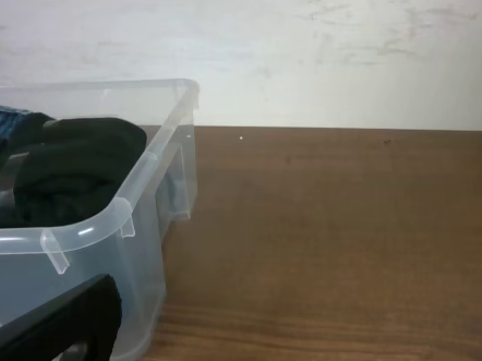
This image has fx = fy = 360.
end effector to the container at (10, 267) axial (inches):
3.4
required lateral move for the container at (10, 267):
left
the black garment at (85, 149) lateral offset from jaws (inches; count right as positive):
-6.8
gripper advance to level with the black garment at (85, 149) (inches):
8.0
